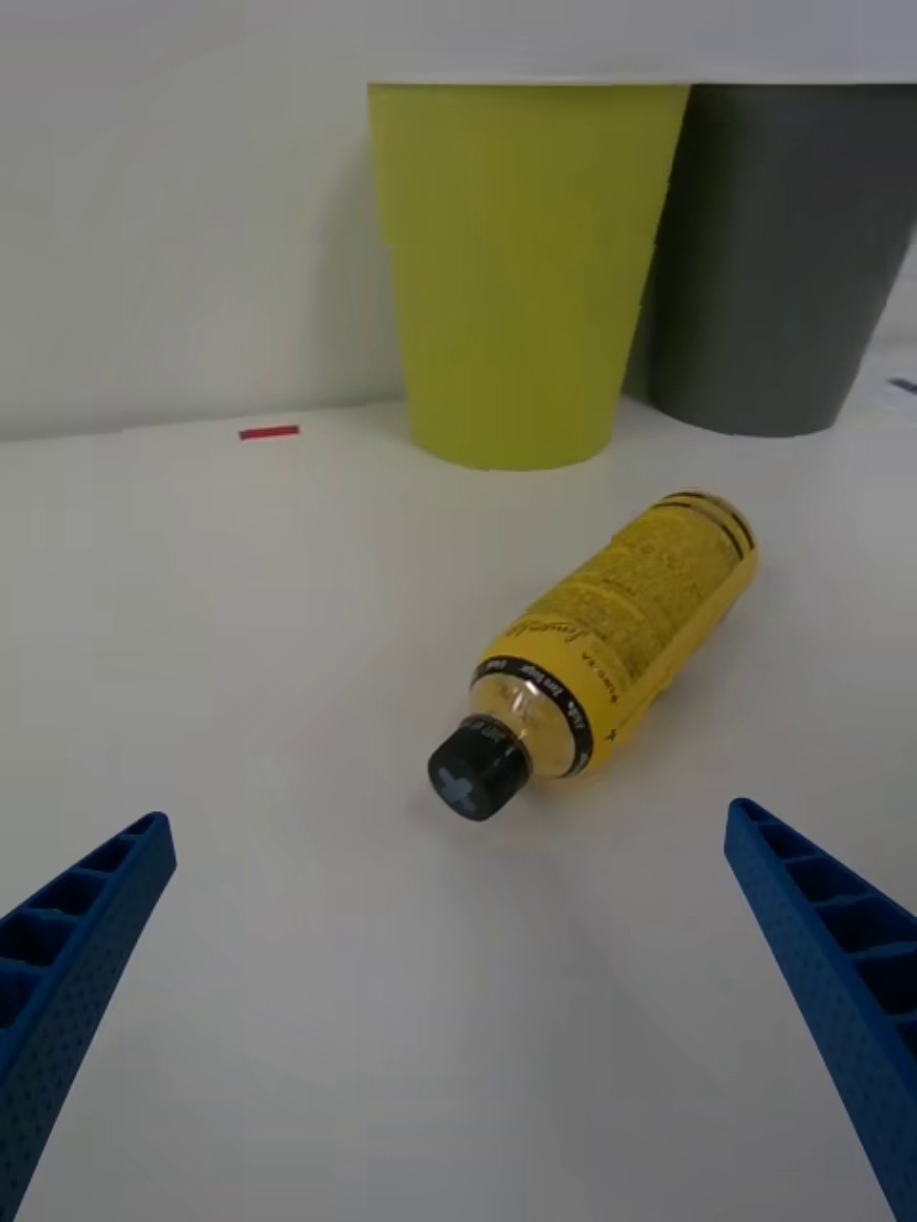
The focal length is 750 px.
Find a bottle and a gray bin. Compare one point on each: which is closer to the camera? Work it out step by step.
Bottle: pixel (593, 655), depth ≈ 27.3 cm
Gray bin: pixel (778, 243), depth ≈ 50.0 cm
Depths: 27.3 < 50.0
Closer: bottle
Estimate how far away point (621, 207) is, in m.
0.439
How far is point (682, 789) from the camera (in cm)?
29.8
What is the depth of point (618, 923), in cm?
25.3
